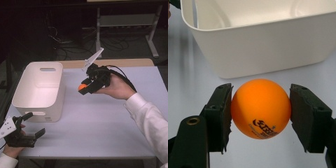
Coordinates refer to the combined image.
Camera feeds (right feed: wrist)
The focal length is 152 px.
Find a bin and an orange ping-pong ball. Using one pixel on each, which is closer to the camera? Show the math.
Bin: at (272, 38), depth ≈ 20.8 cm
Orange ping-pong ball: at (260, 108), depth ≈ 8.1 cm
Depths: 8.1 < 20.8
Closer to the camera: orange ping-pong ball
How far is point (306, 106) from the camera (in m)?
0.076
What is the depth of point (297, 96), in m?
0.086
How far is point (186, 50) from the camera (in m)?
0.349
